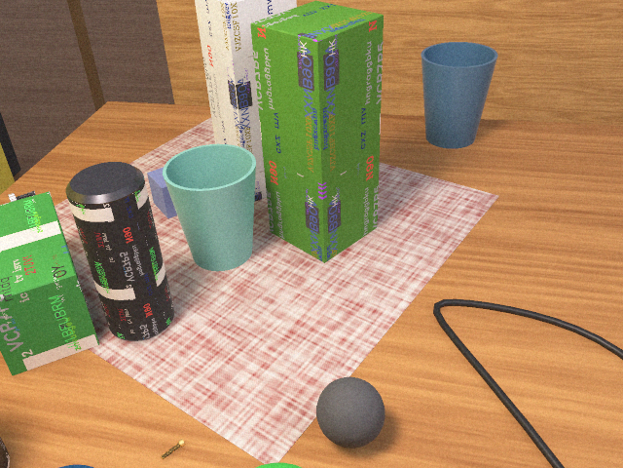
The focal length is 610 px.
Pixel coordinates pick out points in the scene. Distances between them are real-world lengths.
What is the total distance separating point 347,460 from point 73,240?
1.149 feet

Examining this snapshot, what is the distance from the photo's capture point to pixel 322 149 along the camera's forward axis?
47.4 cm

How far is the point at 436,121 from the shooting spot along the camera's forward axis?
2.247 feet

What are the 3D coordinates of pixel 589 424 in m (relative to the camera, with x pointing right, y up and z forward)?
(0.176, -0.121, 0.399)

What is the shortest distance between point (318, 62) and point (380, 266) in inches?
7.38

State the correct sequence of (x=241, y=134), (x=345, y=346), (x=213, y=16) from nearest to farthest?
(x=345, y=346) → (x=213, y=16) → (x=241, y=134)

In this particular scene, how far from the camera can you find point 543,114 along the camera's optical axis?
3.180 ft

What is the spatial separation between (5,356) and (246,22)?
0.331 m

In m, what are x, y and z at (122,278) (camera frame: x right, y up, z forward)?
(-0.135, -0.031, 0.427)

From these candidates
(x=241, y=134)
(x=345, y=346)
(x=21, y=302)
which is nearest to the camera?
(x=21, y=302)

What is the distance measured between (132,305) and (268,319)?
0.107 m

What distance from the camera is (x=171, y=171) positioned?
515mm

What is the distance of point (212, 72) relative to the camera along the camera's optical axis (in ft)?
1.918

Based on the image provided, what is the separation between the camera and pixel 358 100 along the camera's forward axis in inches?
19.02

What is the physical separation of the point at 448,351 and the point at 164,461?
213 mm

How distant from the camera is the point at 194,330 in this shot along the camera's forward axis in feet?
1.567

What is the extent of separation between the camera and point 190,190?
0.475 m

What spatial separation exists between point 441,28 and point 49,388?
751mm

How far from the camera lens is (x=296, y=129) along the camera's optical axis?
48.3 cm

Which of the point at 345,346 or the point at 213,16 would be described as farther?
the point at 213,16

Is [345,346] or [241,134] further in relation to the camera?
[241,134]

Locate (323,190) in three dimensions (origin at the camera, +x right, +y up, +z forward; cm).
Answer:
(1.0, 3.5, 49.6)

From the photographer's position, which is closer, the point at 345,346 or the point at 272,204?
the point at 345,346
